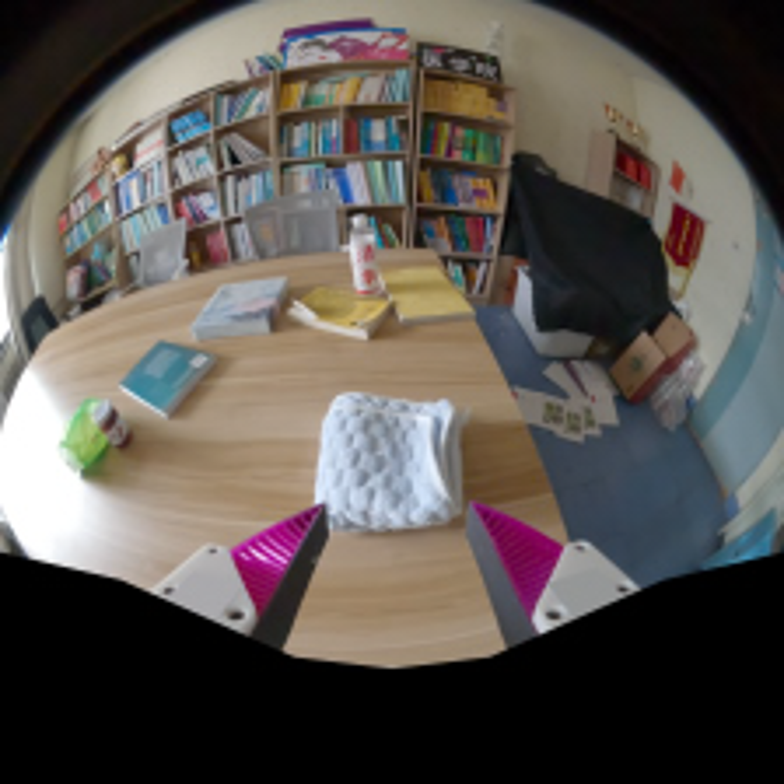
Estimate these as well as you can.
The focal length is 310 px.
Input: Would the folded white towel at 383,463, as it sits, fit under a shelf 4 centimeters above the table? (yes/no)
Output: no
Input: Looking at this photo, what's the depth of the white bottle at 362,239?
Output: roughly 62.8 centimeters
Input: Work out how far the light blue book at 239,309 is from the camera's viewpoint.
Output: roughly 64.9 centimeters
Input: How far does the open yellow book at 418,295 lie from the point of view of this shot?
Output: roughly 73.1 centimeters
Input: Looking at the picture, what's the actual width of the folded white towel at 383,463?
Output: roughly 17.6 centimeters
